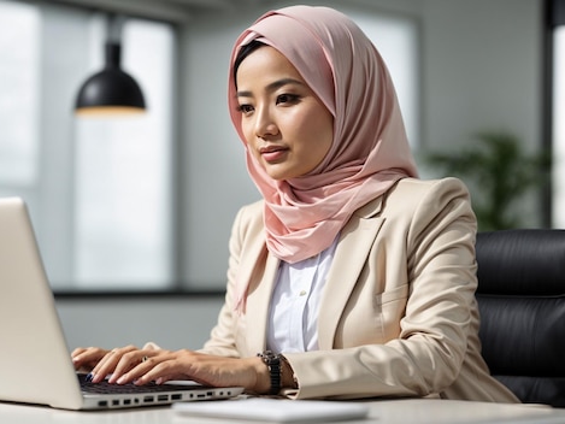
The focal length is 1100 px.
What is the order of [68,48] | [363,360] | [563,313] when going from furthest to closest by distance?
[68,48], [563,313], [363,360]

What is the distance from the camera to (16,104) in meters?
6.30

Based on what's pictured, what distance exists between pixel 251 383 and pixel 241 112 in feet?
2.17

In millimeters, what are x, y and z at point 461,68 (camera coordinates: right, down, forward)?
(1182, -948, 7259)

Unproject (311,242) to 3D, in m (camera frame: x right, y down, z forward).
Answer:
(0.05, 0.05, 1.92)

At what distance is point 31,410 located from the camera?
1.40 metres

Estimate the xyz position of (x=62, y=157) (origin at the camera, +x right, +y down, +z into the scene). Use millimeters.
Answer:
(-1314, -327, 6519)

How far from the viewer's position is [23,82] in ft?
20.7

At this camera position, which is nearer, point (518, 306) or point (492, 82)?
point (518, 306)

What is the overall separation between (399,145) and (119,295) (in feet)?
14.8

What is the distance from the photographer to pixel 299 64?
1916 millimetres

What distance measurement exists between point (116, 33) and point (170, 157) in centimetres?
97

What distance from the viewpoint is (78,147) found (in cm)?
660

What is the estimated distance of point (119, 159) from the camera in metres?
6.79

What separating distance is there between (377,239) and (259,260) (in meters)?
0.26

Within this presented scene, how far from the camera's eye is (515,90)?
7188mm

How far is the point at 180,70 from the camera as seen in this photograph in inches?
279

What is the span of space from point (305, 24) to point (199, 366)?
74 centimetres

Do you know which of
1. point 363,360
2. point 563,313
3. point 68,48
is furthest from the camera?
point 68,48

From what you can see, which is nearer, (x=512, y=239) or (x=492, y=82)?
(x=512, y=239)

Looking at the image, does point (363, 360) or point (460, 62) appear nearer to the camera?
point (363, 360)

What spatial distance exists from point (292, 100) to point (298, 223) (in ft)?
0.72

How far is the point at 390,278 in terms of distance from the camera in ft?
5.99
